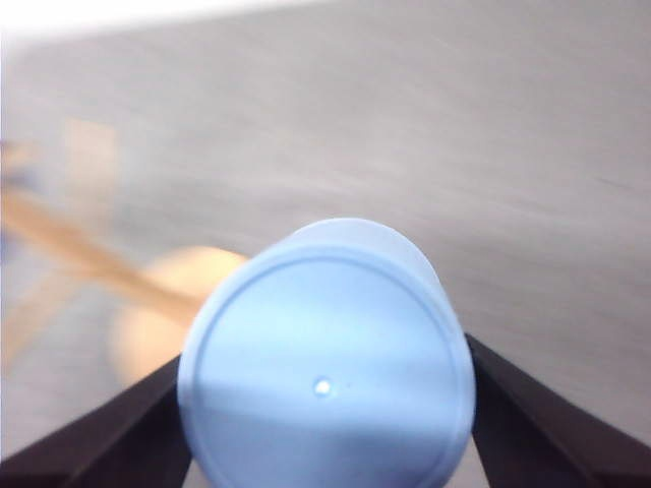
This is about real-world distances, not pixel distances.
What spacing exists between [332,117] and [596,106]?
25.6 centimetres

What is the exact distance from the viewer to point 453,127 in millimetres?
445

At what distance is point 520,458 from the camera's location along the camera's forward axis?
0.291 ft

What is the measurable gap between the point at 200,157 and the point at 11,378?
315 millimetres

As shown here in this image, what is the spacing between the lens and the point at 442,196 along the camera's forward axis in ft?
1.345

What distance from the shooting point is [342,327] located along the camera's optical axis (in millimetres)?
92

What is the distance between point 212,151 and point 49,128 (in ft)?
1.127

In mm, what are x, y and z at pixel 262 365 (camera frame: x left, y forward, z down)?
(15, 94, 25)

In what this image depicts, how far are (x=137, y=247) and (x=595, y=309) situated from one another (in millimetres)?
448

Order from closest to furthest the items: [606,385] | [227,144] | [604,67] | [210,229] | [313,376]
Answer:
[313,376] → [606,385] → [604,67] → [210,229] → [227,144]

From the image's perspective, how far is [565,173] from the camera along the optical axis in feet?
1.247

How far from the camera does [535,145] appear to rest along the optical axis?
0.403 metres

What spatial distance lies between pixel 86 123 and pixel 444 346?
2.419ft

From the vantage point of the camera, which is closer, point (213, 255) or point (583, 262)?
point (583, 262)

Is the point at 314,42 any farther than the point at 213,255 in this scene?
Yes

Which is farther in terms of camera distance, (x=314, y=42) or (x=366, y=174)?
(x=314, y=42)

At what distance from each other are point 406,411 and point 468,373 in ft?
0.046

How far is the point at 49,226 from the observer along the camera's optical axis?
0.287 meters

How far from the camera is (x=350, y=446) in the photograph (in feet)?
0.299

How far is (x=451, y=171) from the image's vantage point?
42.1cm

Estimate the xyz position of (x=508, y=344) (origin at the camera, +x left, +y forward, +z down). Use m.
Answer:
(-0.124, 0.329, 0.072)

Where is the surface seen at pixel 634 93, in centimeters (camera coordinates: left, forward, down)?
(-25.6, 39.4, -12.8)

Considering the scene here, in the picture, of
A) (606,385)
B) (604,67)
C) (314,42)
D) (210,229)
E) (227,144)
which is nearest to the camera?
(606,385)
